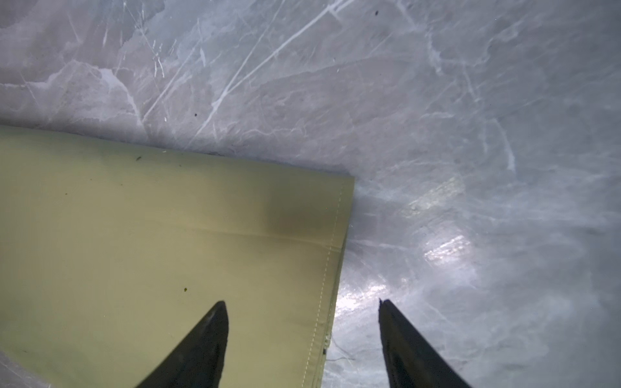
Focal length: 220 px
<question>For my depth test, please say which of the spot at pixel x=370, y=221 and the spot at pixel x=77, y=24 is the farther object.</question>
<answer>the spot at pixel x=77, y=24</answer>
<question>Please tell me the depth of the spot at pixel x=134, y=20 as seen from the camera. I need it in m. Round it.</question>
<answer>0.16 m</answer>
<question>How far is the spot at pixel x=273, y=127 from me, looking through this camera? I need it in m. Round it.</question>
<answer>0.14 m</answer>
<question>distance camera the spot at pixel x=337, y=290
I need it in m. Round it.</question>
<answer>0.14 m</answer>
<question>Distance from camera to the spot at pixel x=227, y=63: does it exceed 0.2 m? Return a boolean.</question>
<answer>false</answer>
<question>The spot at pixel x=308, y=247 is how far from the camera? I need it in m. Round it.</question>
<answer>0.14 m</answer>
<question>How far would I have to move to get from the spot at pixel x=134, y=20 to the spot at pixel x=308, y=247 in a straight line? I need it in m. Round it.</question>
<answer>0.19 m</answer>
